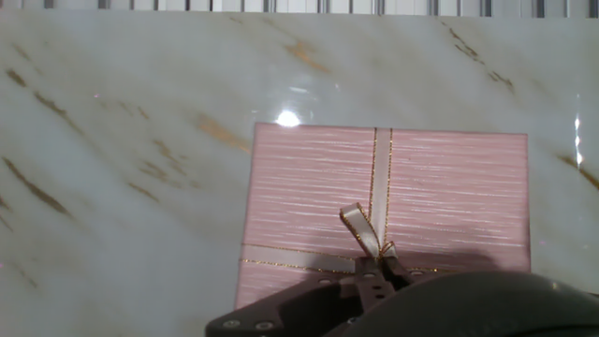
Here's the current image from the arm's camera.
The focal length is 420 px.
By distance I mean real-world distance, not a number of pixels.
Report the point-to-point distance between the point at 10,40 and the point at 239,35.
Roughly 18.8 cm.

Say the depth of the point at 8,149.
Roughly 34.4 cm.

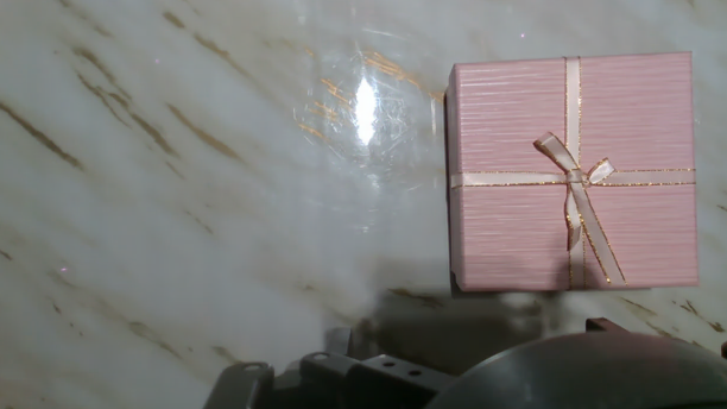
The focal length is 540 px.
Report the point-to-point distance between the point at 664,240 and the point at 229,295.
Roughly 31.6 cm.

Say the depth of the point at 44,385.
Roughly 43.5 cm.

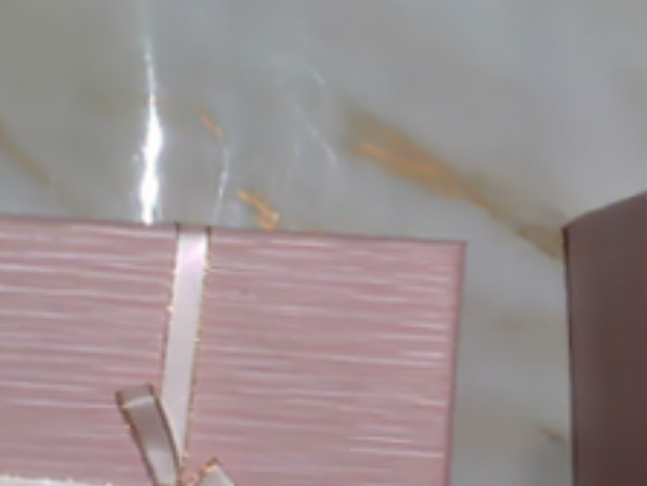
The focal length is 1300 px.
Report the point-to-point distance between the point at 114,125 and the point at 486,400.
Roughly 13.9 cm.

Say the depth of the point at 486,400.
Roughly 39.7 cm.

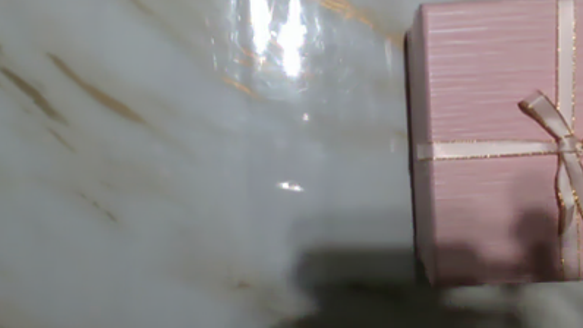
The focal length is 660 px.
Report the point-to-point distance between the point at 109,97 and the point at 541,309.
Roughly 30.9 cm.

Say the depth of the point at 35,196.
Roughly 42.6 cm.

